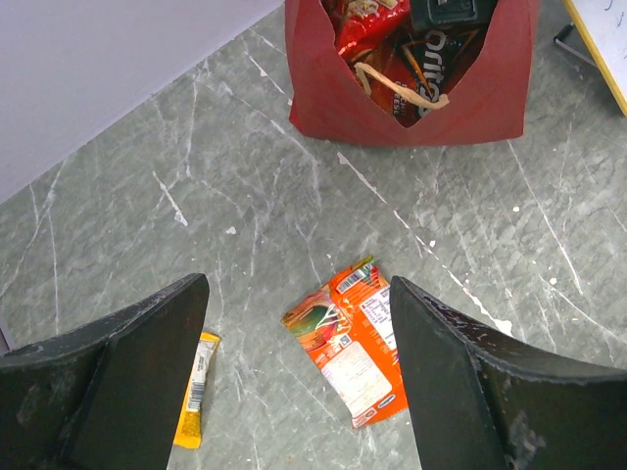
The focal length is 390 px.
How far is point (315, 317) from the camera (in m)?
0.441
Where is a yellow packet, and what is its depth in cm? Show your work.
Location: (188, 436)
Opposite edges: (186, 446), (213, 335)
Size in pixels = √((213 − 186)² + (446 − 335)²) = 114 px
Real size ≈ 12.7 cm
Depth = focal length × real size / size in pixels = 390 × 12.7 / 114 = 43.4 cm
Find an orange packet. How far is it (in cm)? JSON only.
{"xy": [343, 323], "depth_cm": 42.8}
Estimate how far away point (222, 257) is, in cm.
50.5
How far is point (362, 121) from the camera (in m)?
0.363
